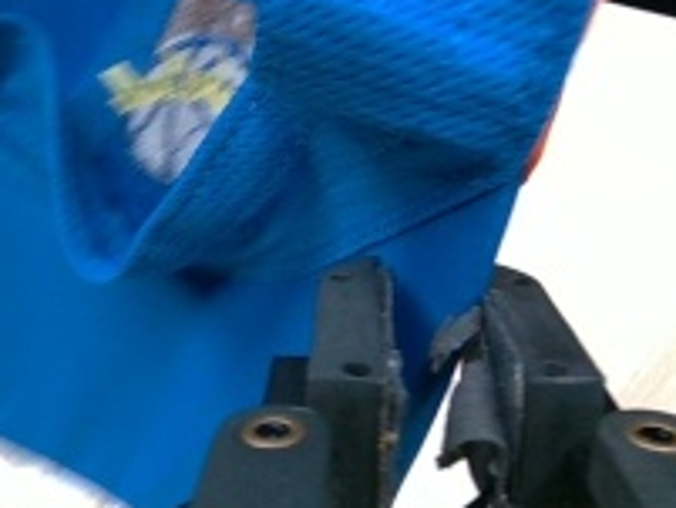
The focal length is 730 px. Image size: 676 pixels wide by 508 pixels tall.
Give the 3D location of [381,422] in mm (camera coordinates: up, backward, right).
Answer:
(-18, -78, 5)

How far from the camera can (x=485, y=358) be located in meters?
0.095

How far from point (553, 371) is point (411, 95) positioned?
0.038 metres

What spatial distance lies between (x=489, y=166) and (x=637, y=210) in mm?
261

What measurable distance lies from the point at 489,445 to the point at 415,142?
0.040 m

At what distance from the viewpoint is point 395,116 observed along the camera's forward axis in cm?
9.4

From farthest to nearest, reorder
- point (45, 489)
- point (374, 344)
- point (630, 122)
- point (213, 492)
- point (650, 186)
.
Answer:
point (630, 122)
point (650, 186)
point (45, 489)
point (374, 344)
point (213, 492)

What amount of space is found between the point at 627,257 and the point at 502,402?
249mm

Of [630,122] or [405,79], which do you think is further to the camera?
[630,122]

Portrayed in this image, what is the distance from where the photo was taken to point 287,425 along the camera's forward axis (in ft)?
0.234

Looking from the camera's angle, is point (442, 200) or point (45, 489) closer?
point (442, 200)

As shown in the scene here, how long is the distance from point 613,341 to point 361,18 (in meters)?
0.222

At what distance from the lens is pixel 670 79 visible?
0.409 metres

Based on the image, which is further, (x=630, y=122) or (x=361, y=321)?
(x=630, y=122)

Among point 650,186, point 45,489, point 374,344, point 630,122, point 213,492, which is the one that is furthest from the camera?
point 630,122

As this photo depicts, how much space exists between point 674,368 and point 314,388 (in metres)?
0.227

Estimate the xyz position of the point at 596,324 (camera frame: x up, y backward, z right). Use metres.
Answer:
(-0.028, -0.284, 0.102)

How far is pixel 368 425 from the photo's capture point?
0.254 ft

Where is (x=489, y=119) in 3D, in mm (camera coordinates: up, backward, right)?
(17, -95, 20)

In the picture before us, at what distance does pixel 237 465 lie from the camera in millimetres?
65

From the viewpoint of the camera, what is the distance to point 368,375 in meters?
0.079

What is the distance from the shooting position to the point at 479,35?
10.7cm

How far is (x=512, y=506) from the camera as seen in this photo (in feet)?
0.260
